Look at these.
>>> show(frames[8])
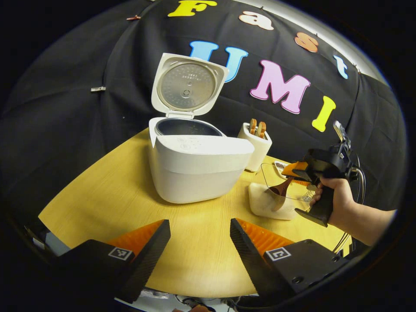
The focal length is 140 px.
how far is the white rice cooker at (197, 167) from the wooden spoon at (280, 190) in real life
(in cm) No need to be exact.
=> 30 centimetres
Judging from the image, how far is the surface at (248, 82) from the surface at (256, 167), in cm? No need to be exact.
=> 52 centimetres
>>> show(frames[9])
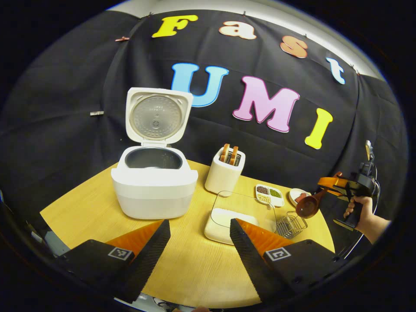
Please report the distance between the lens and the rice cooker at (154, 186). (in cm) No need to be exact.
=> 29 centimetres
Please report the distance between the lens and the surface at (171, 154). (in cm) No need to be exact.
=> 53 centimetres
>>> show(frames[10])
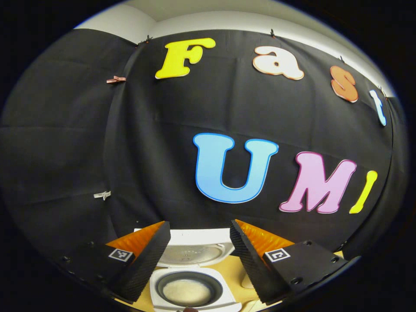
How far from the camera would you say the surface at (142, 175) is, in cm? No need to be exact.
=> 61 centimetres
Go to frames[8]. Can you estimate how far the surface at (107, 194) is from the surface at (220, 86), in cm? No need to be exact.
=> 53 centimetres
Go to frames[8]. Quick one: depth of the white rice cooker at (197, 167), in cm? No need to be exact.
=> 25 centimetres
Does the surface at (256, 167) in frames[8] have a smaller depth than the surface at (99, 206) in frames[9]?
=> No
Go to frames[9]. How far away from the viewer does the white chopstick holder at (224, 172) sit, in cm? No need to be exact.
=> 52 centimetres
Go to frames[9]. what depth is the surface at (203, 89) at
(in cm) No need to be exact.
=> 71 centimetres
